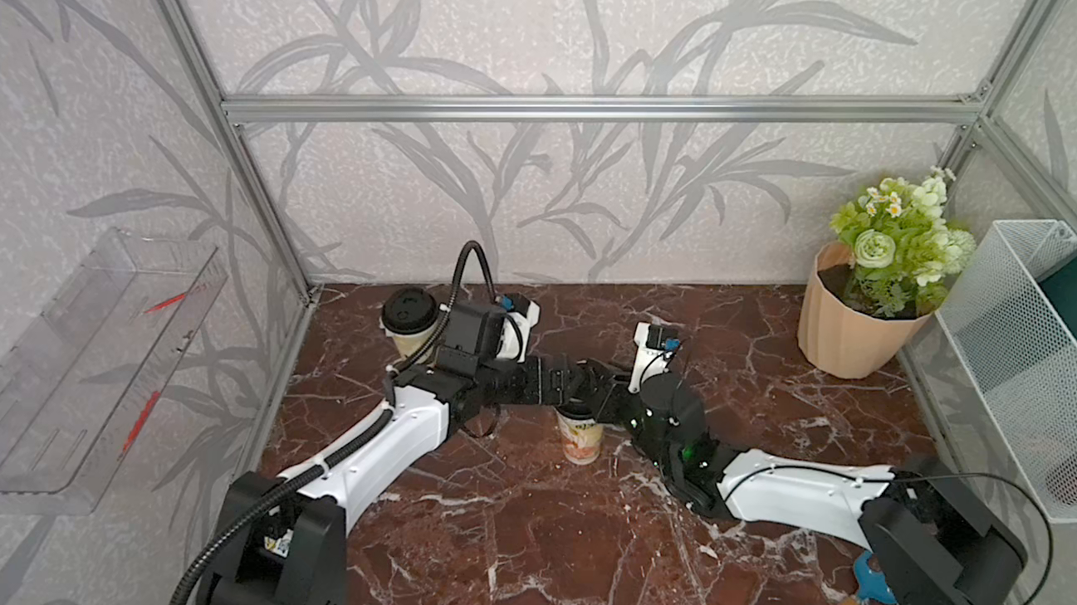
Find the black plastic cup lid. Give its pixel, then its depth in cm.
(403, 310), 94.0 cm
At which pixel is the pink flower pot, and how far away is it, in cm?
(847, 339), 99.4 cm
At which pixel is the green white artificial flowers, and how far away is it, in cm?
(901, 240), 88.6 cm
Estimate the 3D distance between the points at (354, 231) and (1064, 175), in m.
1.138
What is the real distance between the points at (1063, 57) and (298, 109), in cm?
110.4
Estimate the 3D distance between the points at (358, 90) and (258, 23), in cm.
15.4
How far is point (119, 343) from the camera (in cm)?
77.6
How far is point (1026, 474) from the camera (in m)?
0.745
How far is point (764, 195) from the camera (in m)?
1.121
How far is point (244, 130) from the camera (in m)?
0.990
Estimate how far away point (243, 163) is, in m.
1.012
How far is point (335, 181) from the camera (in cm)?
108.5
